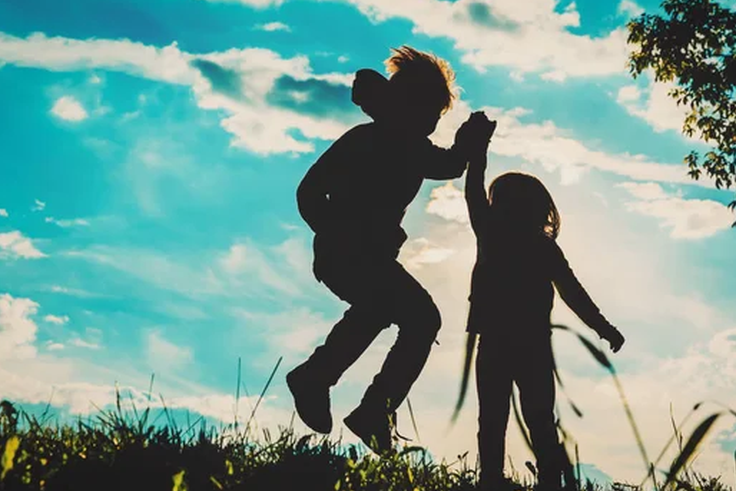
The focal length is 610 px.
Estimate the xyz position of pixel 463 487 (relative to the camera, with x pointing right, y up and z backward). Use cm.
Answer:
(42, -107, -274)

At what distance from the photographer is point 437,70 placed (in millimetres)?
4140

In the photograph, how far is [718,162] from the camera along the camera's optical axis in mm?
12159

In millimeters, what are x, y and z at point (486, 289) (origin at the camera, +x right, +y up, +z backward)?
(742, -277, -3831)

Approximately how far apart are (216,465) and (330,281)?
159 centimetres

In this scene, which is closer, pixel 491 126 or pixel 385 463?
pixel 385 463

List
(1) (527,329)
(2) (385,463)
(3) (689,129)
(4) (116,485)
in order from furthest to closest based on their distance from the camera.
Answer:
1. (3) (689,129)
2. (1) (527,329)
3. (2) (385,463)
4. (4) (116,485)

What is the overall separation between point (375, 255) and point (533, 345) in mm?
1102

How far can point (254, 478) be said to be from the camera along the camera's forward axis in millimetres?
2339

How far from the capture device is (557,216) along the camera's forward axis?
4.15 meters

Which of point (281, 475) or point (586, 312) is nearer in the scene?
point (281, 475)

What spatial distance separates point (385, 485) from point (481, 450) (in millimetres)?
1383

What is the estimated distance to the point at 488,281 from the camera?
151 inches

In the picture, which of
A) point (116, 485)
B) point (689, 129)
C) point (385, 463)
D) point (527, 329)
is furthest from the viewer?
point (689, 129)

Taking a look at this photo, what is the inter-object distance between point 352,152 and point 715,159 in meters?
11.0

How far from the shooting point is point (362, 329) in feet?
12.4

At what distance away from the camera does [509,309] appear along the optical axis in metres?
3.75

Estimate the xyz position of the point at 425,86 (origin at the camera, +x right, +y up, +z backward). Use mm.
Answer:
(388, 1060, -4060)

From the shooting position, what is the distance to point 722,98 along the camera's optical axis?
1226cm

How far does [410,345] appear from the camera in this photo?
3756 mm

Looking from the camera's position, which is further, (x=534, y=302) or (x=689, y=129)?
(x=689, y=129)

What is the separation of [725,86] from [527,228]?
10.5m

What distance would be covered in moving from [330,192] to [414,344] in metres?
1.11
